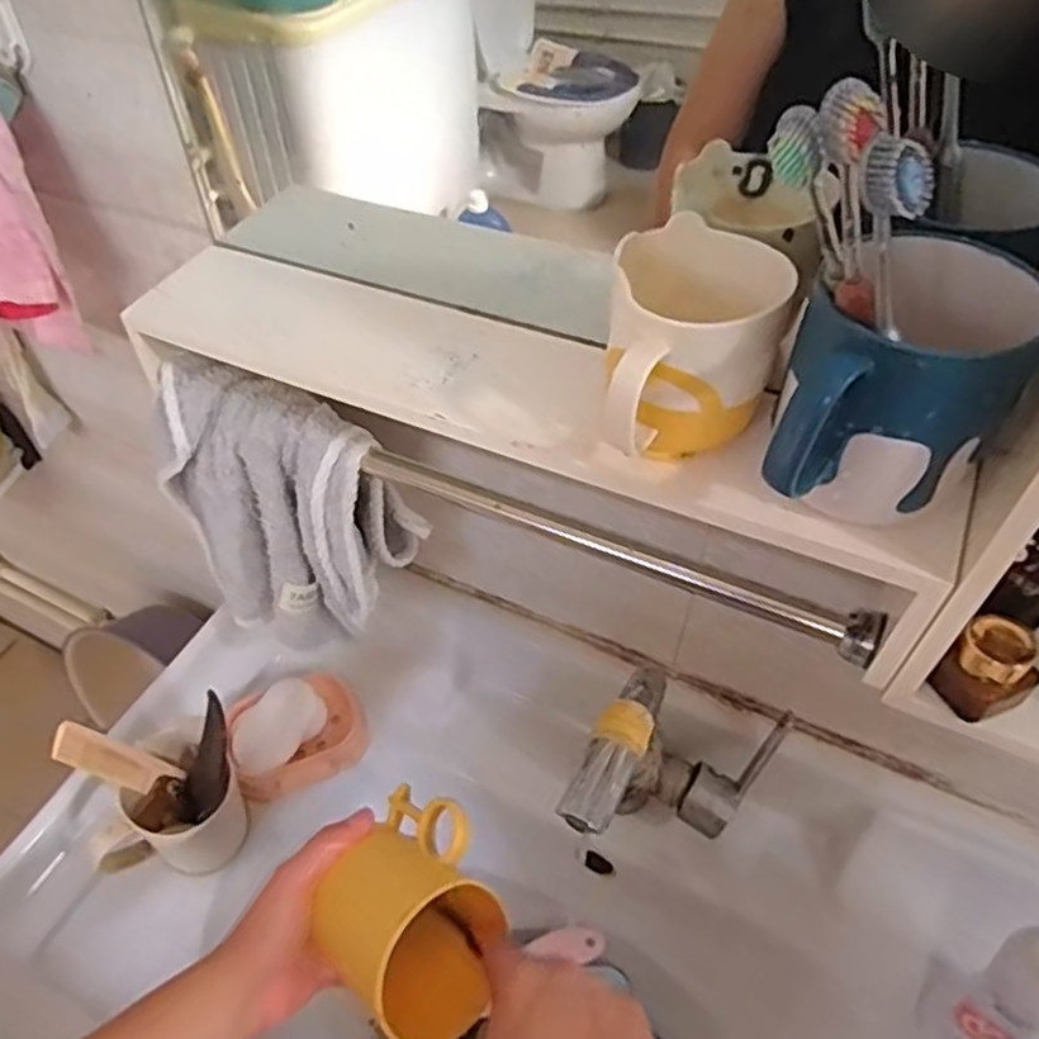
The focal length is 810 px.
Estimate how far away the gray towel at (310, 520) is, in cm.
62.7
